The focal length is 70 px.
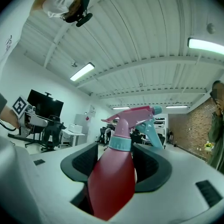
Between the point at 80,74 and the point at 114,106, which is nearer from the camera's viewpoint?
the point at 80,74

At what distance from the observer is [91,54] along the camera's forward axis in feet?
4.49

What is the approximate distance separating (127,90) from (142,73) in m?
1.02

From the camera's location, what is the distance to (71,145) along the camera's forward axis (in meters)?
2.31

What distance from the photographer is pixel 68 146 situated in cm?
220.8

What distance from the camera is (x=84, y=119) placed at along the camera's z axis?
257.9 cm

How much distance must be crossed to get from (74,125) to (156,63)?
272.5 centimetres

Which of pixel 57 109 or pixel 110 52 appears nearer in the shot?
pixel 110 52

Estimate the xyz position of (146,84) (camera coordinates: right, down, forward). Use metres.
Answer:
(1.229, -0.996, 2.109)

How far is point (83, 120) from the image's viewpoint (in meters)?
2.53

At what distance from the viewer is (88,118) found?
2738 millimetres

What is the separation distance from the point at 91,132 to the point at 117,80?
269.7cm

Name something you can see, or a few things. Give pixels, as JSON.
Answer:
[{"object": "spray bottle", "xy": [112, 179]}]

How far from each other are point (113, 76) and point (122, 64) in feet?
1.83

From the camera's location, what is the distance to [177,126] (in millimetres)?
3221

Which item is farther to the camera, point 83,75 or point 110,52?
point 83,75

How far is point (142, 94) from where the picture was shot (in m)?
2.48

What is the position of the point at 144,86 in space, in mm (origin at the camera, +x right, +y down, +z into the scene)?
(1212, -968, 2222)
